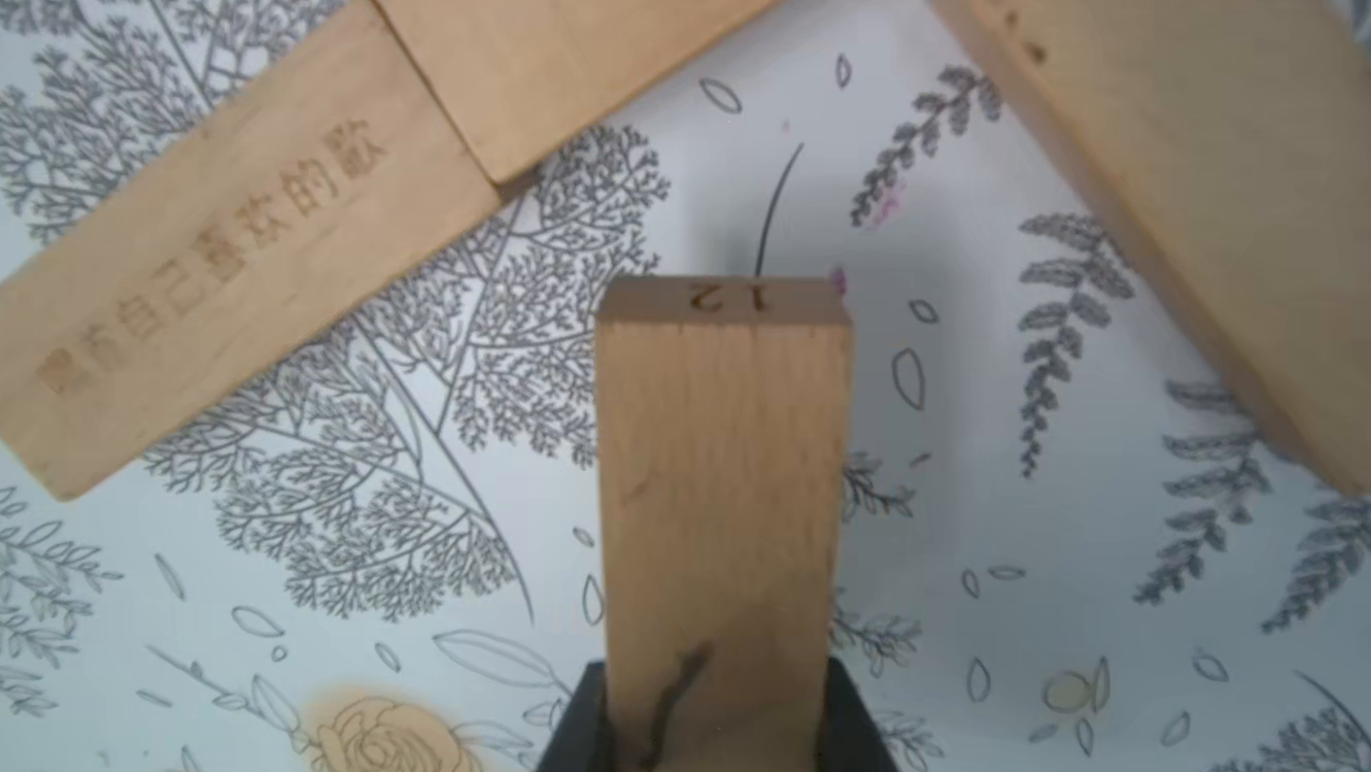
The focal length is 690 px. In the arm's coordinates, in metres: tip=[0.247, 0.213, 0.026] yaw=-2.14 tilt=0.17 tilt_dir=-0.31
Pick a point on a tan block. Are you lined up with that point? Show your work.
Tan block: at (721, 496)
Spot straight below the gripper: (707, 697)
Gap right in the picture ~ 0.001 m
Gap up in the picture ~ 0.039 m
Picture right, in the arm's axes = (cos(yaw), sin(yaw)) = (cos(-2.14), sin(-2.14)) = (-0.539, -0.842)
Picture up, in the arm's axes = (-sin(yaw), cos(yaw)) = (0.842, -0.539)
Move = gap right * picture right + gap up * picture up = 0.001 * (-0.539, -0.842) + 0.039 * (0.842, -0.539) = (0.032, -0.022) m
Target = tip + move = (0.247, 0.213) + (0.032, -0.022) = (0.279, 0.191) m
Length of the move = sqrt(0.032**2 + (-0.022)**2) = 0.039 m
Lined up (within 0.02 m)? 0.039 >= 0.02, so no
